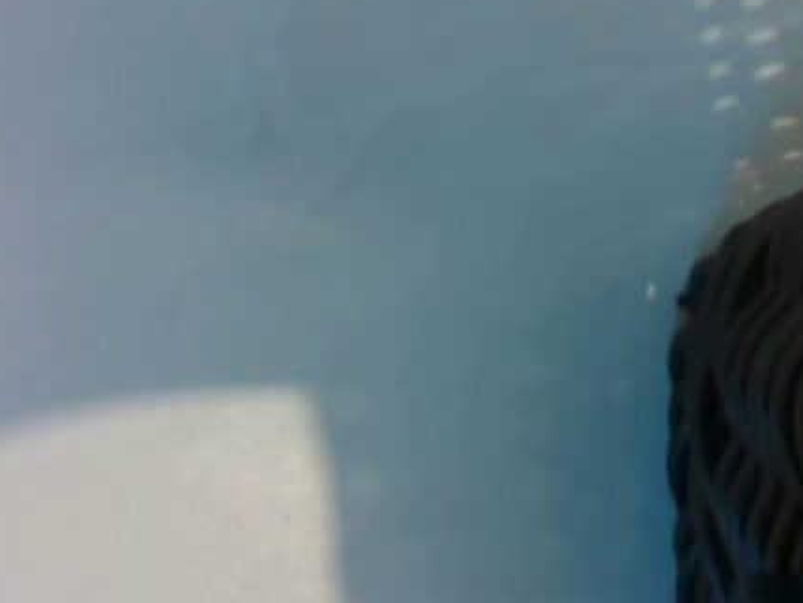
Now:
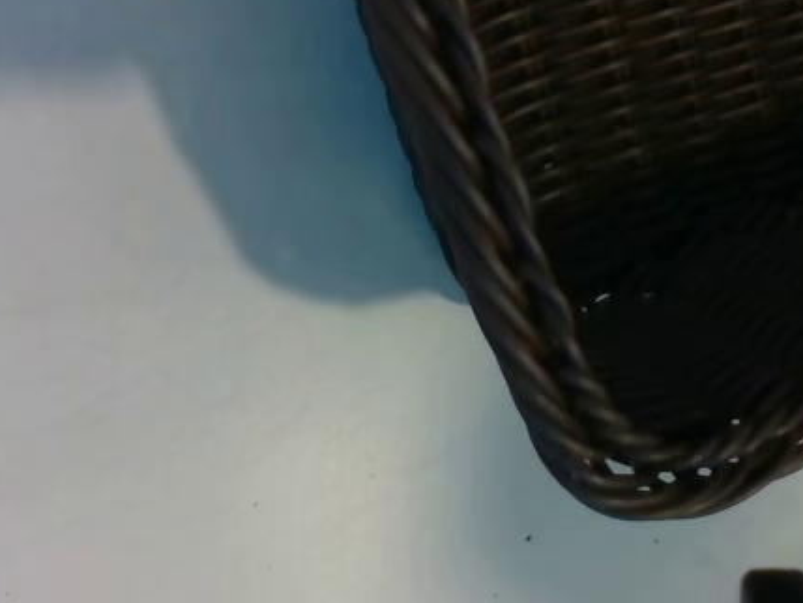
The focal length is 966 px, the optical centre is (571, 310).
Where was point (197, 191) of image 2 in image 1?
out of view
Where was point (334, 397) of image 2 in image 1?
out of view
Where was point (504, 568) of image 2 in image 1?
out of view
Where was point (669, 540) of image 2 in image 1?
out of view
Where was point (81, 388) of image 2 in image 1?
out of view
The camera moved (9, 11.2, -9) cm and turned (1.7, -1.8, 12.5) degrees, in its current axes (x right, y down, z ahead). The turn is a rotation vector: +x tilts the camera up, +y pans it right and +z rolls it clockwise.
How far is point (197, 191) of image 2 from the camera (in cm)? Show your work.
Match in image 1: out of view, so can't triangulate
Estimated depth ≈ 21.4 cm
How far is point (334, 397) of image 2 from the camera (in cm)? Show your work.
Match in image 1: out of view, so can't triangulate
Estimated depth ≈ 23.8 cm
